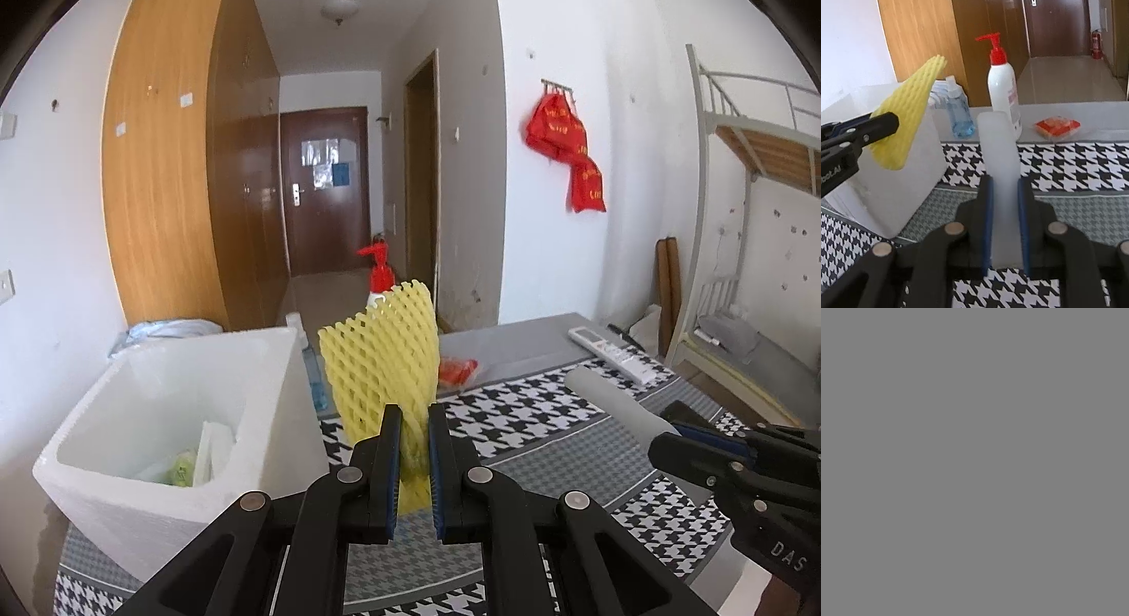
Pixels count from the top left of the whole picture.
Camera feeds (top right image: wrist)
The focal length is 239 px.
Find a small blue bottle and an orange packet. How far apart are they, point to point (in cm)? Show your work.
Small blue bottle: at (959, 113), depth: about 47.0 cm
Orange packet: at (1057, 126), depth: about 42.9 cm
Difference in the image plane: about 18.7 cm
Depth difference = 47.0 - 42.9 = 4.1 cm
Distance = sqrt(difference in the image plane^2 + depth difference^2) = sqrt(18.7^2 + 4.1^2) = 19.1 cm
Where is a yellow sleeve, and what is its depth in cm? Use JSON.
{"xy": [906, 120], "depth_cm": 19.6}
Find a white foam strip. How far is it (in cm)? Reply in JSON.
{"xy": [998, 152], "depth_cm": 14.4}
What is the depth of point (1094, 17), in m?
3.343
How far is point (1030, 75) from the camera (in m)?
3.105
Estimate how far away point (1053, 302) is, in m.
0.182
